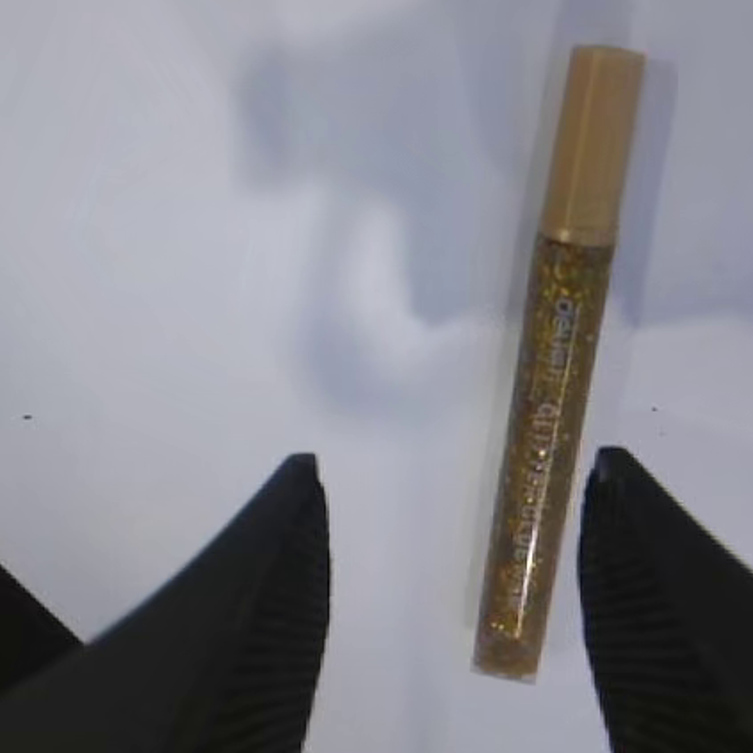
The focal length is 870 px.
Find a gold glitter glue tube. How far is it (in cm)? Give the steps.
Position in the image: (575, 237)
Opposite edges: (519, 356), (591, 368)
Apparent span = √((591 - 519)² + (368 - 356)²) = 73 px
Real span ≈ 1.3 cm
Distance = focal length × real span / apparent span = 870 × 1.3 / 73 = 15.5 cm
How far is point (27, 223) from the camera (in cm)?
17.4
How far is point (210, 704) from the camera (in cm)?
6.6
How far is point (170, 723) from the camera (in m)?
0.06
